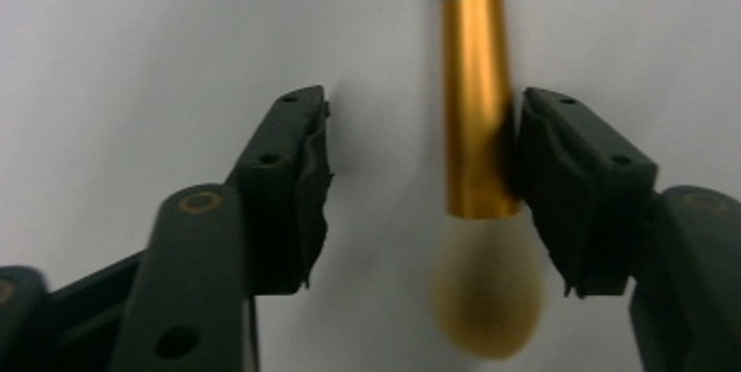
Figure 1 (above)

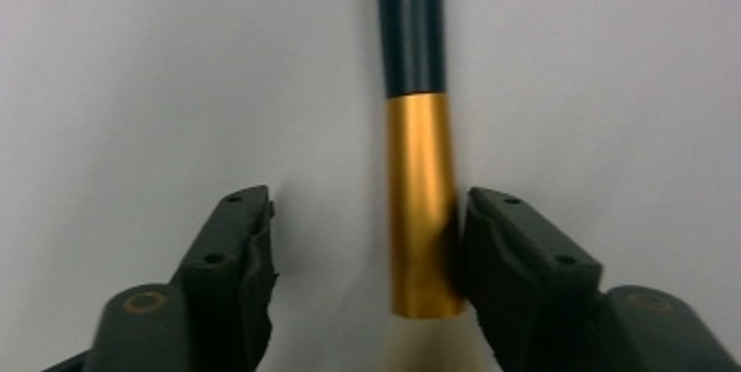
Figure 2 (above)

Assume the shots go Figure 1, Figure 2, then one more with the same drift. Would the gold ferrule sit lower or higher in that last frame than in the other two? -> lower
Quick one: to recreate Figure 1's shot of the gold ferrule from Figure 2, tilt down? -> yes
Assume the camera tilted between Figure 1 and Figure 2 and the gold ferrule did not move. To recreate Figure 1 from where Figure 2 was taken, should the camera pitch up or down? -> down
